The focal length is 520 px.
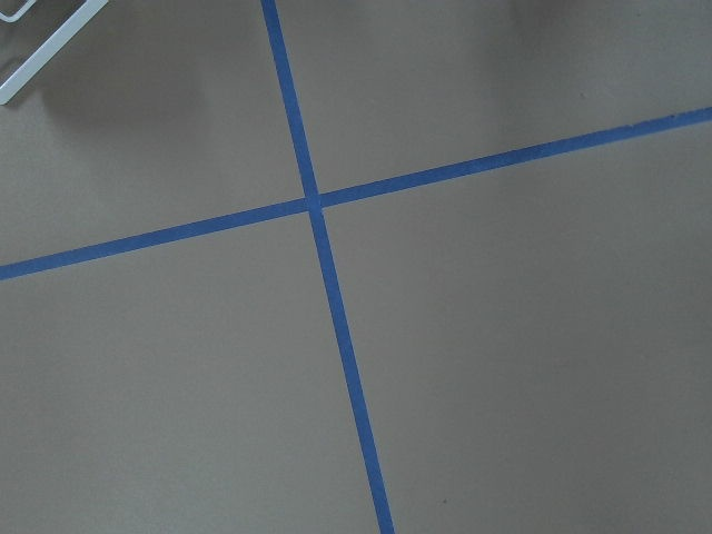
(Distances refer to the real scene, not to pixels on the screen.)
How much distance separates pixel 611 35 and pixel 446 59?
0.394 ft

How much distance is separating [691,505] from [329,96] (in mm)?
391

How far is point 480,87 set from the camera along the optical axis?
0.372 metres

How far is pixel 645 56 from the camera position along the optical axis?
0.371 meters

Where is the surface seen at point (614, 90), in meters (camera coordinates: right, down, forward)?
(0.185, -0.129, 0.371)

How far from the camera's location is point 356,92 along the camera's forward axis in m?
0.373

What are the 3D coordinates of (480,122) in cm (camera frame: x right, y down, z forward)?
(8.9, -10.6, 37.1)

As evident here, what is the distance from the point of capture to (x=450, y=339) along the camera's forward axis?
1.215 feet

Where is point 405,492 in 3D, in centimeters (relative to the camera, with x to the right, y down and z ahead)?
(3.5, 15.9, 37.0)

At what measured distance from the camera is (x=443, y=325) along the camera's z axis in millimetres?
371

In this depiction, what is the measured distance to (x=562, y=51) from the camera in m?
0.372

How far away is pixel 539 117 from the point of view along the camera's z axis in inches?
14.60

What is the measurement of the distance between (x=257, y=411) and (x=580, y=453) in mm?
232

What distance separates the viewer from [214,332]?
37.2 cm

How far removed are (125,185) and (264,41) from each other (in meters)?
0.144

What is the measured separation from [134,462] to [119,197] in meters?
0.191

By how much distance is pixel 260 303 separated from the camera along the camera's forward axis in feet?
1.220

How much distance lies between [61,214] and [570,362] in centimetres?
38.0
